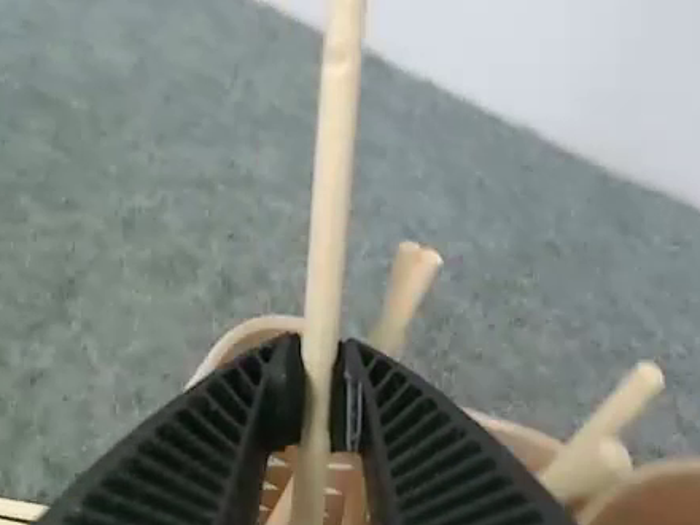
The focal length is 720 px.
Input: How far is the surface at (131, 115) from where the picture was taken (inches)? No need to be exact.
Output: It's 16 inches away.
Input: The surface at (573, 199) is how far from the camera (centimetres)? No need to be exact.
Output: Somewhere near 43 centimetres.
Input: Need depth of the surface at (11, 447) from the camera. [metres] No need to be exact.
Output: The camera is 0.28 metres from the surface at (11, 447).
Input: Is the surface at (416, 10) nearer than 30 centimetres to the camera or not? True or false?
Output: false
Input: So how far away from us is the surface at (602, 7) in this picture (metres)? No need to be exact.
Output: Roughly 0.43 metres from the viewpoint.
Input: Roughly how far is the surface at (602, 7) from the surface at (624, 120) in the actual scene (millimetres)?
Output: 79 millimetres
